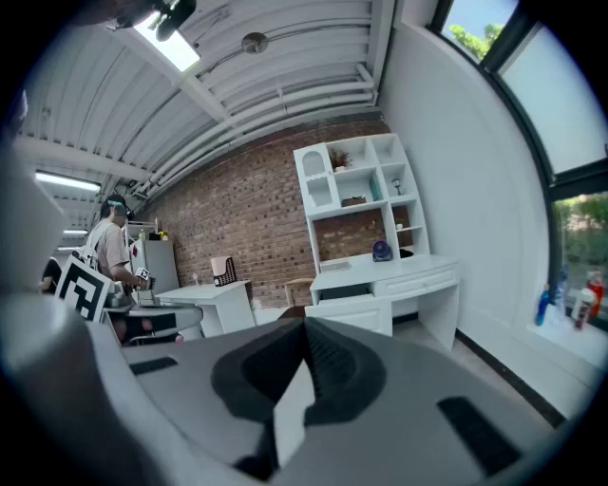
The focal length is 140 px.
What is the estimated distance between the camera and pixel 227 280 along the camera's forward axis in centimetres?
149.7

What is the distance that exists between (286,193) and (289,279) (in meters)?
0.957

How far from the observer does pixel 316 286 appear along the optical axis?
2.843 ft

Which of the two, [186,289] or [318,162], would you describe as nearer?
[318,162]

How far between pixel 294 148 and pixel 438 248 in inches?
70.76

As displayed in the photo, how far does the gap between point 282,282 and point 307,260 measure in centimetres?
37.3

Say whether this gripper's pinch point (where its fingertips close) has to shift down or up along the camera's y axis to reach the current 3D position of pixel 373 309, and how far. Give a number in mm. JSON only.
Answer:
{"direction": "down", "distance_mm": 243}

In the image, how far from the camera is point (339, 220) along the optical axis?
1.446m

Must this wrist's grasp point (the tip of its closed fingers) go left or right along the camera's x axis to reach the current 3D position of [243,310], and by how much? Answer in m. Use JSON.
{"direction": "left", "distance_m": 0.658}

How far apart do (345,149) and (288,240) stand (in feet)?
3.624

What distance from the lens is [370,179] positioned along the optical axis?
127.4 cm

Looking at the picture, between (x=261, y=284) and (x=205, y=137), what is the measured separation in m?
1.931

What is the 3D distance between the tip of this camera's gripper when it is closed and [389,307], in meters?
0.613

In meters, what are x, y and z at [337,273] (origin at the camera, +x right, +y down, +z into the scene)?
(0.248, 0.248, 1.090)

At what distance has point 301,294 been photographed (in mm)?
1511

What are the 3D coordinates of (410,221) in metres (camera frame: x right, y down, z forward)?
(1.027, -0.201, 1.216)

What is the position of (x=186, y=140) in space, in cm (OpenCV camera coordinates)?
(-160.9, -136.8, 135.6)

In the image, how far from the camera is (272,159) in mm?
1572

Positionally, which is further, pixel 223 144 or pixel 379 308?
pixel 223 144

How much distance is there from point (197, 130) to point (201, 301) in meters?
2.020

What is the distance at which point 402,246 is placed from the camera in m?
1.292

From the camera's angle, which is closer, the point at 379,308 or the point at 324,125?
the point at 379,308

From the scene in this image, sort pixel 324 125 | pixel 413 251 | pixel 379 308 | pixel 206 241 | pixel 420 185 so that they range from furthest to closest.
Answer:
1. pixel 206 241
2. pixel 324 125
3. pixel 413 251
4. pixel 420 185
5. pixel 379 308

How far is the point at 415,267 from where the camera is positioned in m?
0.796

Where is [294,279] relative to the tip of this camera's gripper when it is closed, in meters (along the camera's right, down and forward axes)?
(-0.122, 0.354, 1.418)

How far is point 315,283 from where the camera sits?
934 mm

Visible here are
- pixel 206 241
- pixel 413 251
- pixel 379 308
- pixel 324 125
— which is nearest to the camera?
pixel 379 308
